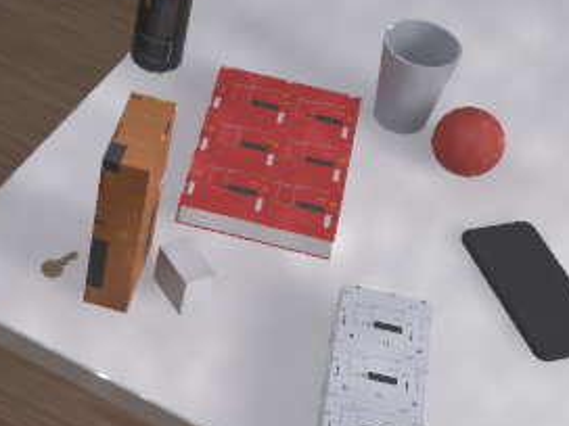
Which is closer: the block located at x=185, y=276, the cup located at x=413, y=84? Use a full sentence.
Of the block located at x=185, y=276 and the cup located at x=413, y=84, the shallower in depth is the block.

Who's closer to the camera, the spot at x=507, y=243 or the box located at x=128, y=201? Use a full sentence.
In the depth comparison of the spot at x=507, y=243 and the box located at x=128, y=201, the closer one is the box located at x=128, y=201.

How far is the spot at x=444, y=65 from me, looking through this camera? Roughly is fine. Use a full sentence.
From the viewpoint of this photo, the spot at x=444, y=65 is 1.4 meters away.

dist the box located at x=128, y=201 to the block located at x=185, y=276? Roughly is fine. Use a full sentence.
The estimated distance from the block located at x=185, y=276 to the box located at x=128, y=201 is 0.1 meters.

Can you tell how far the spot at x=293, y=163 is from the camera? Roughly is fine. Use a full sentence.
Looking through the camera, the spot at x=293, y=163 is about 1.4 meters away.

